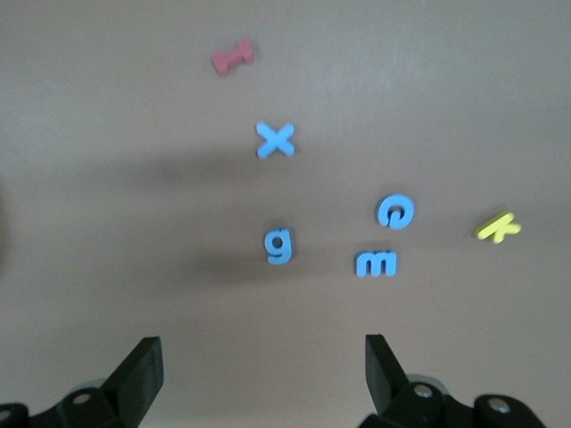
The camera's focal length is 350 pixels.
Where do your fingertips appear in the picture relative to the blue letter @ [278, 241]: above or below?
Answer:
below
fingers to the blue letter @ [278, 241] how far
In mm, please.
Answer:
161
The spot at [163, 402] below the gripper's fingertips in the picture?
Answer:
yes
